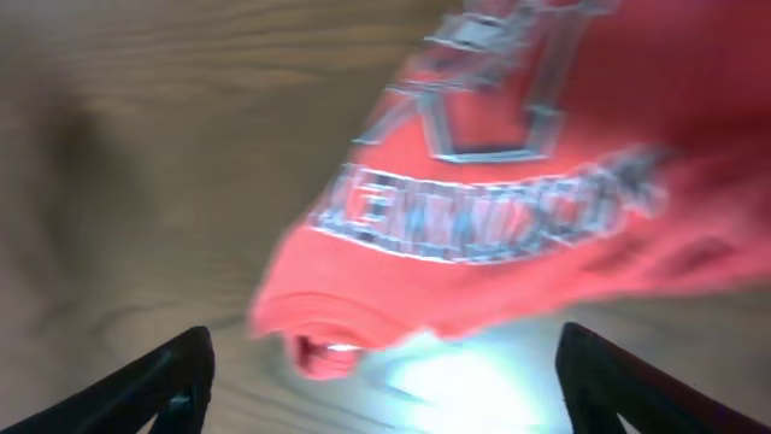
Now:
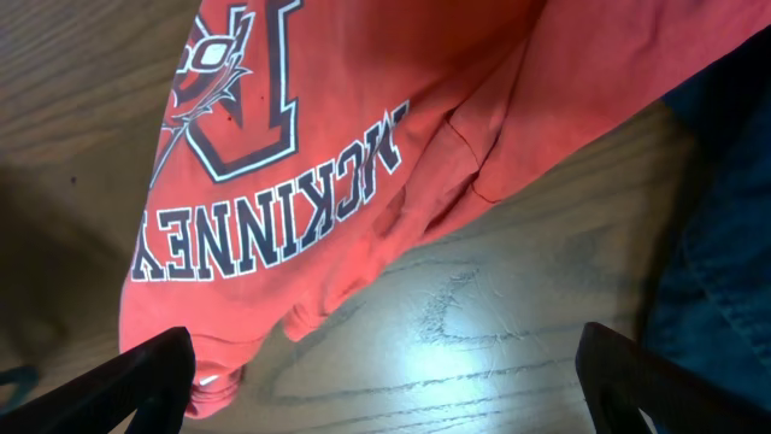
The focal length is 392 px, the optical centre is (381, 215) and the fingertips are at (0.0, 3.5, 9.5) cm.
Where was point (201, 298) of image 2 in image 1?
[381, 270]
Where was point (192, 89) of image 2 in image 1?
[444, 62]
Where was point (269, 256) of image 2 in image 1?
[471, 253]
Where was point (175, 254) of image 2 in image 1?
[371, 218]
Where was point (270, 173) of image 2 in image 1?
[505, 170]
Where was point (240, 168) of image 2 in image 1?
[473, 156]
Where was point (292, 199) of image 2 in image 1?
[517, 205]
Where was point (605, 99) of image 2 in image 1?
out of view
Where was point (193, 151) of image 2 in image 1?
[427, 122]
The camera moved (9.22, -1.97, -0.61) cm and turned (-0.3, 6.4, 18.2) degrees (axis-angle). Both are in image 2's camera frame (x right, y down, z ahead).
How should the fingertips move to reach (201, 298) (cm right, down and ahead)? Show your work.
In image 1: (381, 270)
Lens distortion: small
With the camera's turn undone = (381, 270) rotated by (0.3, -6.4, -18.2) degrees = (355, 272)
Disparity in x = 355 − 201 = 154 px
Pixels from centre = 355 − 381 = -26 px
Depth = (focal length × move right − pixels from centre × move ahead) ÷ disparity = (392 × 9.22 − (-26) × (-0.61)) ÷ 154 = (3614.24 − 15.86) ÷ 154 = 3598.38 ÷ 154 = 23.4 cm
Right of the camera = (x − centre x) × depth ÷ focal length = (201 − 381) × 23.4 ÷ 392 = -10.7 cm
Down from the camera = (y − centre y) × depth ÷ focal length = (298 − 215) × 23.4 ÷ 392 = 5.0 cm
From the fingertips = (right, down, depth) − fingertips = (-10.7, 5.0, 23.4) − (0.0, 3.5, 9.5) = (-10.7, 1.5, 13.9) cm
Is that point where the fingertips would close? no
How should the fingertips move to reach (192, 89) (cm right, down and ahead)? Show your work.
In image 1: (444, 62)
Lens distortion: small
With the camera's turn undone = (444, 62) rotated by (0.3, -6.4, -18.2) degrees = (350, 55)
Disparity in x = 350 − 192 = 158 px
Pixels from centre = 350 − 381 = -31 px
Depth = (focal length × move right − pixels from centre × move ahead) ÷ disparity = (392 × 9.22 − (-31) × (-0.61)) ÷ 158 = (3614.24 − 18.91) ÷ 158 = 3595.33 ÷ 158 = 22.8 cm
Right of the camera ≈ -11.1 cm
Down from the camera ≈ -7.3 cm
From the fingertips = (right, down, depth) − fingertips = (-11.1, -7.3, 22.8) − (0.0, 3.5, 9.5) = (-11.1, -10.8, 13.3) cm
Is that point where the fingertips would close? no
